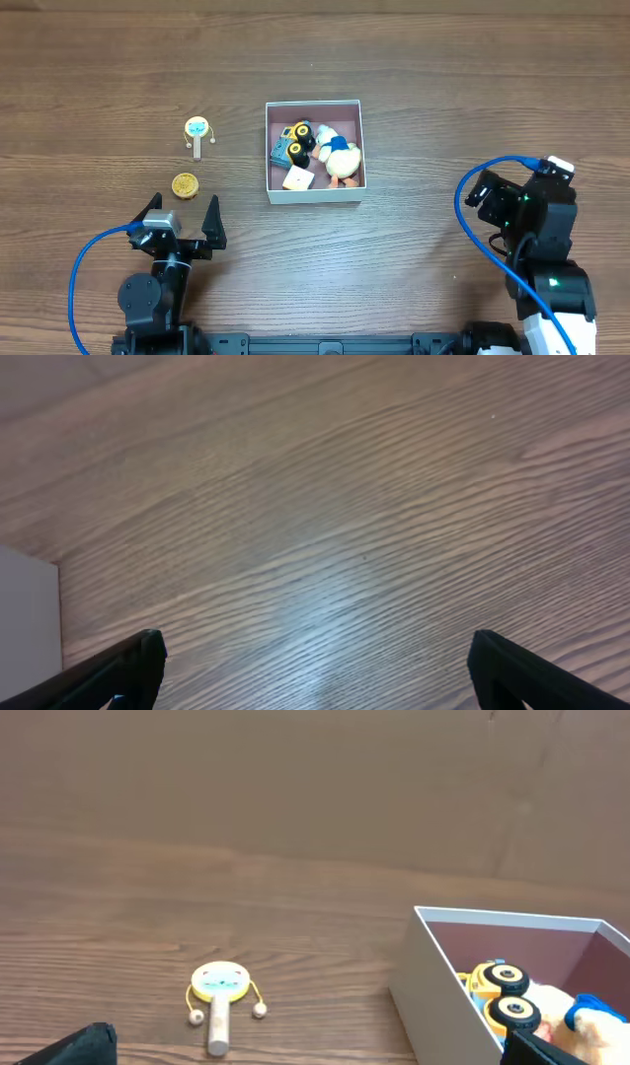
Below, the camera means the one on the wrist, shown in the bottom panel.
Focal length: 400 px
Input: Let me know the depth of the spot at <91, 839>.
Output: About 57.5 cm
Input: depth from camera for the brown board wall @ <285, 767>
Output: About 56.2 cm
Input: Estimate, in the real 3D scene, the distance from the wooden handle @ <220, 1001> to the spot at <521, 855>.
Output: About 55.3 cm
Input: Which is nearest the camera out of the wooden handle @ <220, 1001> and the spot at <204, 835>?
Output: The wooden handle @ <220, 1001>
Input: Work out how far the spot at <276, 874> is from the camera's viewpoint.
Output: About 56.1 cm
